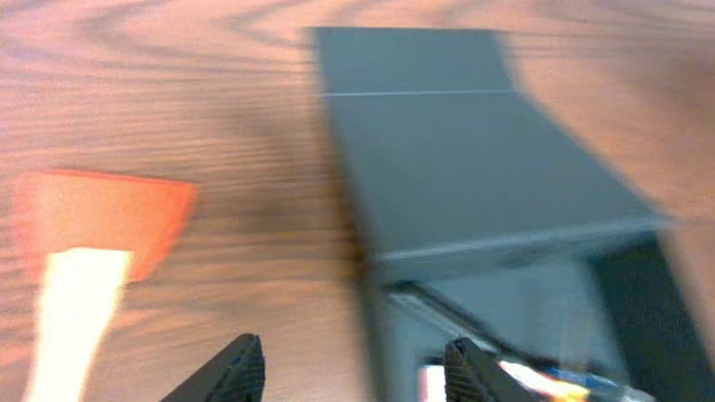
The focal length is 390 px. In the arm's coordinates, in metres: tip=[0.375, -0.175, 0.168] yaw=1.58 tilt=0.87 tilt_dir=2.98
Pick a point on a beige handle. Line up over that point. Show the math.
Beige handle: at (86, 271)
Spot straight below the gripper: (301, 372)
Gap right in the image: about -0.142 m
Gap up in the image: about 0.058 m
Image right, in the arm's axes = (cos(yaw), sin(yaw)) = (cos(1.58), sin(1.58)) = (-0.009, 1.000)
Image up, in the arm's axes = (-sin(yaw), cos(yaw)) = (-1.000, -0.009)
Move = gap right * image right + gap up * image up = -0.142 * (-0.009, 1.000) + 0.058 * (-1.000, -0.009) = (-0.057, -0.143) m
Goal = tip + move = (0.375, -0.175) + (-0.057, -0.143) = (0.318, -0.318) m
Length of the move = sqrt((-0.057)^2 + (-0.143)^2) = 0.154 m
Lined up before the move (within 0.02 m)? 0.154 >= 0.02, so no
